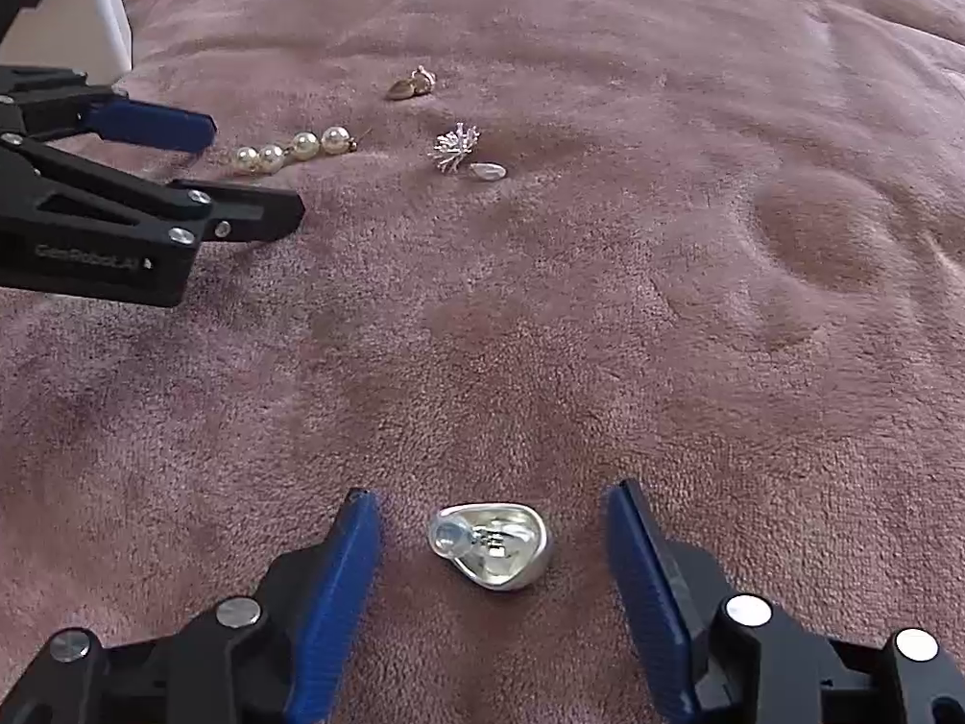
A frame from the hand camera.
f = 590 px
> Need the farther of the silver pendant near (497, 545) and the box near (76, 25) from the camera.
box
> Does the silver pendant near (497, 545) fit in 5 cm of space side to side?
yes
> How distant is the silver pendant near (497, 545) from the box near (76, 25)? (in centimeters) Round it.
45
